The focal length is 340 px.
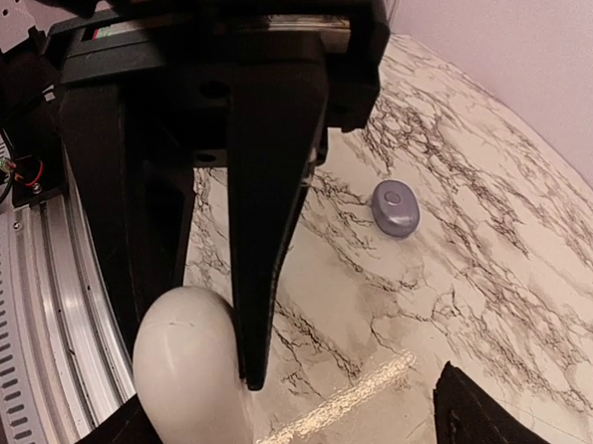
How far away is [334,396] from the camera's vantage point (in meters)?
0.24

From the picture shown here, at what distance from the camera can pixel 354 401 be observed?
9.24 inches

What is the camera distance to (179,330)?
0.07 metres

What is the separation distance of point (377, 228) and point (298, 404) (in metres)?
0.19

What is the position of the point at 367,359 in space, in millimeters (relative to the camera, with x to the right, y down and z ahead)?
(57, 110, 257)

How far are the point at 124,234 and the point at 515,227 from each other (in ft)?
1.44

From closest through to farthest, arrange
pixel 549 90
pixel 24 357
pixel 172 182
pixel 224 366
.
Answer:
pixel 224 366, pixel 172 182, pixel 24 357, pixel 549 90

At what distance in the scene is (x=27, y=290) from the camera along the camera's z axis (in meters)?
0.24

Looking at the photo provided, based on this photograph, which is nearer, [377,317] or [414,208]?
[377,317]

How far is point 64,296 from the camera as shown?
246 millimetres

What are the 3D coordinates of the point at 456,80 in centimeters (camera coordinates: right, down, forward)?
(32.7, -29.1, 61.1)

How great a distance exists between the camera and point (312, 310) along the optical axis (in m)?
0.28

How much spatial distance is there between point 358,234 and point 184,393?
0.930 feet

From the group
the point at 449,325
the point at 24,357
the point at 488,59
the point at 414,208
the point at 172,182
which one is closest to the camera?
the point at 172,182

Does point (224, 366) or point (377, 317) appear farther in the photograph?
point (377, 317)

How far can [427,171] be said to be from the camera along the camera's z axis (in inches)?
16.05

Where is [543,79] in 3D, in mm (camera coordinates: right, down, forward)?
(471, -274, 500)

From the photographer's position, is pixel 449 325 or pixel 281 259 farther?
pixel 449 325

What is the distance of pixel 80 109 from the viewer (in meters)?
0.07

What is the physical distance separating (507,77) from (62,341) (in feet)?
2.66

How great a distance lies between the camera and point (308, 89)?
0.227 feet

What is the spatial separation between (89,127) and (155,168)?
0.085ft

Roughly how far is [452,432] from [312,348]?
18.4cm
